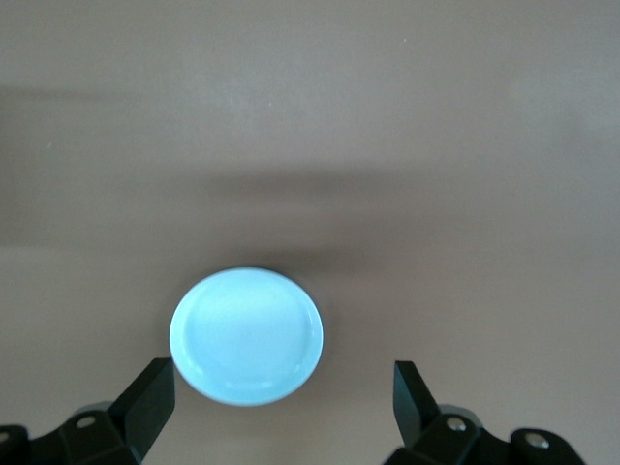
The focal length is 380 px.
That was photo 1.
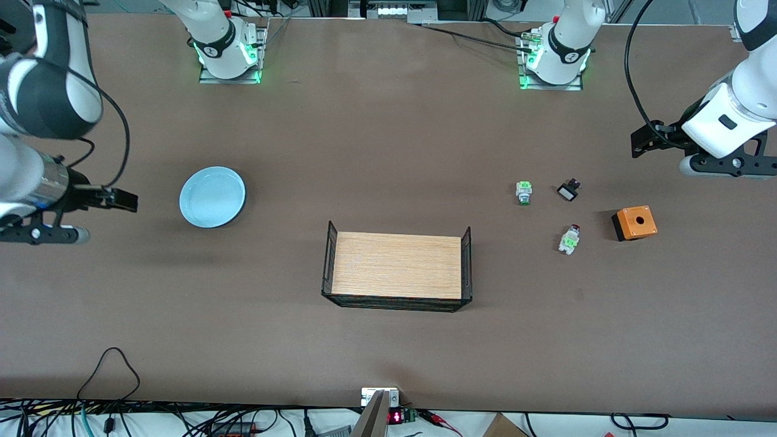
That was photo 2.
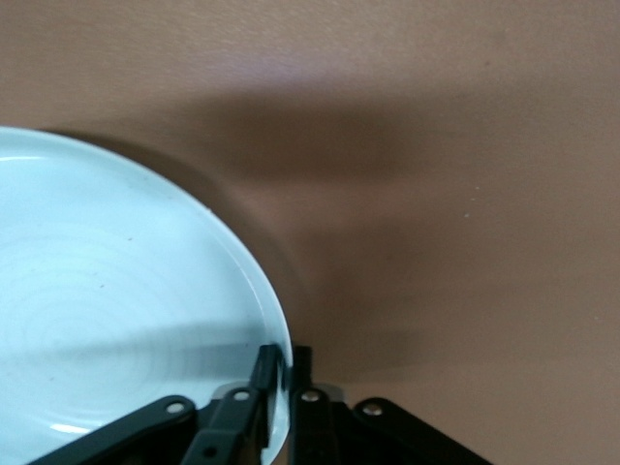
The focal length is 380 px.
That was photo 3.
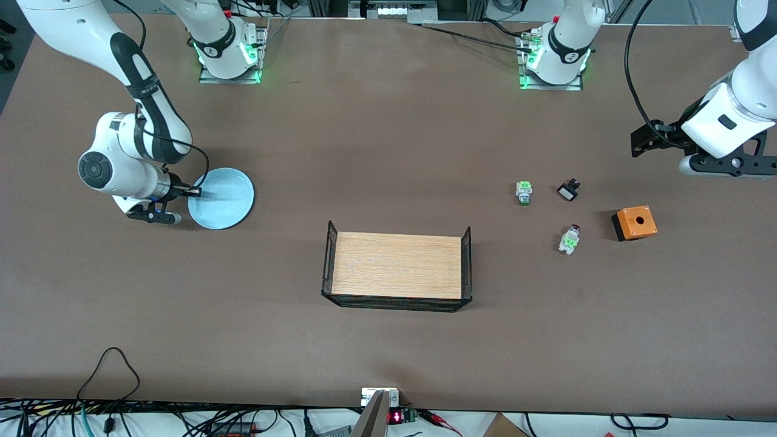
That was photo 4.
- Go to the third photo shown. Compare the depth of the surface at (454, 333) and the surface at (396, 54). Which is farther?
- the surface at (454, 333)
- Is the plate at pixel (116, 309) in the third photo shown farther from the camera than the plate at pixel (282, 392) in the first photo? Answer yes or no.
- no
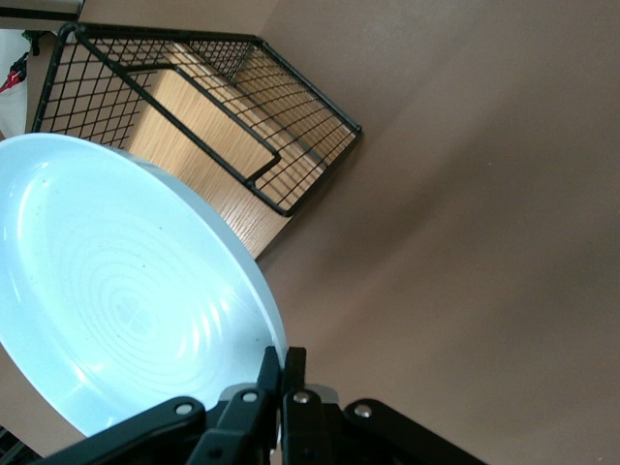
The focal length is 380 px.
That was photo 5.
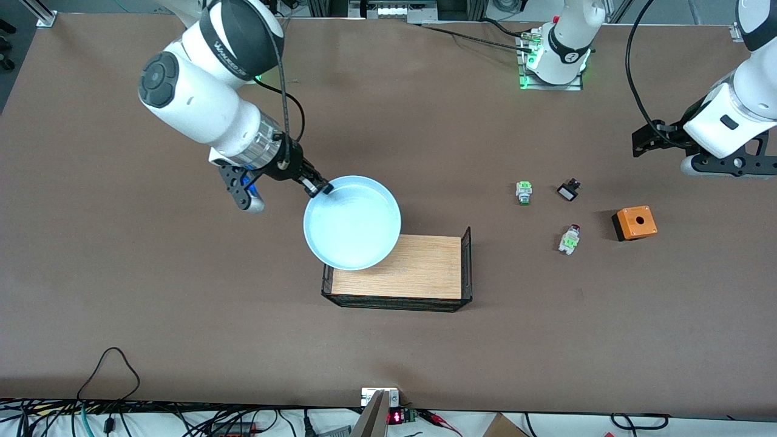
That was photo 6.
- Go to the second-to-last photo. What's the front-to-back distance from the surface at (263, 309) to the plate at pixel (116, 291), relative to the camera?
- 4.6 centimeters
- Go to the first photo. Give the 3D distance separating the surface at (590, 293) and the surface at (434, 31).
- 39.9 centimeters
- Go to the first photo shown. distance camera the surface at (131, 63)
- 38.7 centimeters
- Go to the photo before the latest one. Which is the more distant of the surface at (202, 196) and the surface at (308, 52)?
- the surface at (308, 52)
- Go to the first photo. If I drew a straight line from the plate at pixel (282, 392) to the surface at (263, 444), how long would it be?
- 9.9 centimeters
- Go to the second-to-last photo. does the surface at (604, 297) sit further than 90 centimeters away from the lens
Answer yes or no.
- no
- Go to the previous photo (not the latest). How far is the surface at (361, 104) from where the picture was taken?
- 41.0 centimeters
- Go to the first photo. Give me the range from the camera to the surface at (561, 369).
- 52.9 centimeters
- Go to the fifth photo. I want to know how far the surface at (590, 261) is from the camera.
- 41.1 centimeters
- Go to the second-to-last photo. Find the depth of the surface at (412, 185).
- 43.2 centimeters
